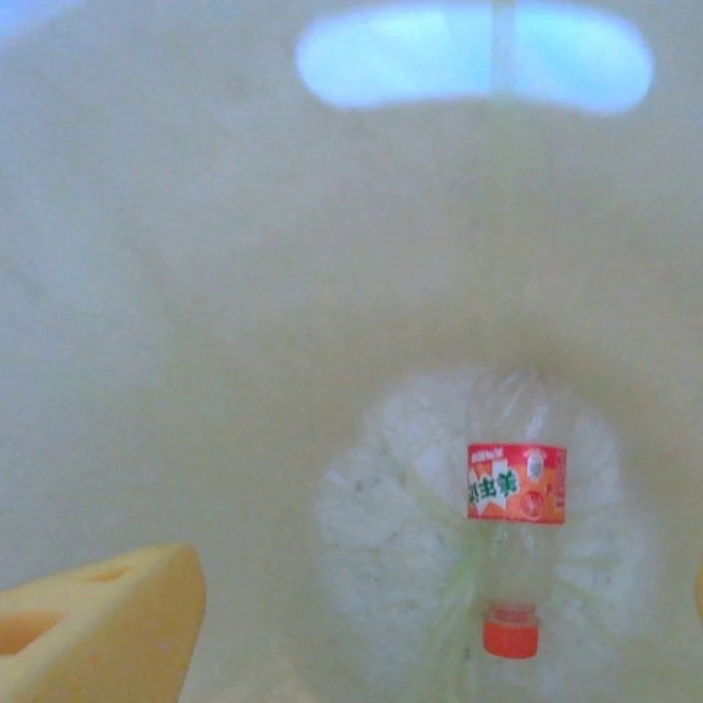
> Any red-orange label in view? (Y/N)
Y
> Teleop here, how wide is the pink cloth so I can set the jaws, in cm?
no pink cloth visible
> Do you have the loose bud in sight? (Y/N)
N
